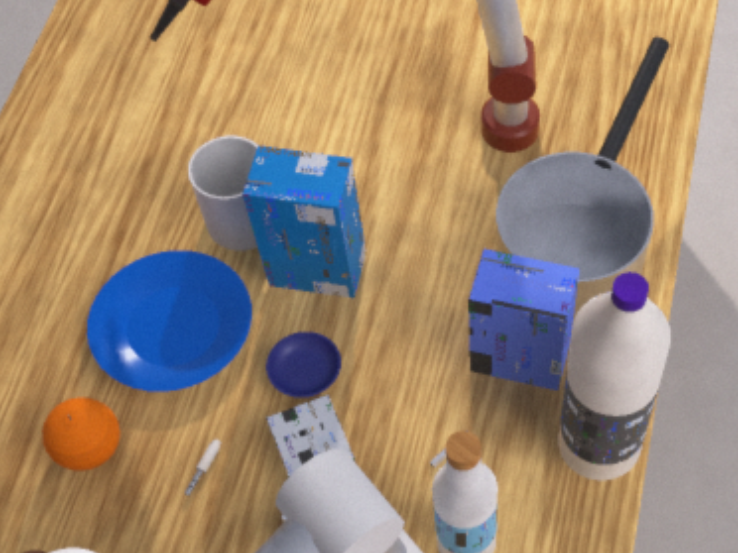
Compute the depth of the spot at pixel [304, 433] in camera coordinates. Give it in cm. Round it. 126
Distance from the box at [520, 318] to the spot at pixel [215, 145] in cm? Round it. 42
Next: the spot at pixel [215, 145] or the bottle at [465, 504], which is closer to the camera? bottle at [465, 504]
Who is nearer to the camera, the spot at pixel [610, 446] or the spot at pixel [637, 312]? spot at pixel [637, 312]
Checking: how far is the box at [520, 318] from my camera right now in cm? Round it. 119
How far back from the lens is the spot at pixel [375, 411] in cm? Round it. 130
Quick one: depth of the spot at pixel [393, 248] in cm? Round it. 141
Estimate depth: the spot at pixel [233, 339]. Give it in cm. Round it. 135
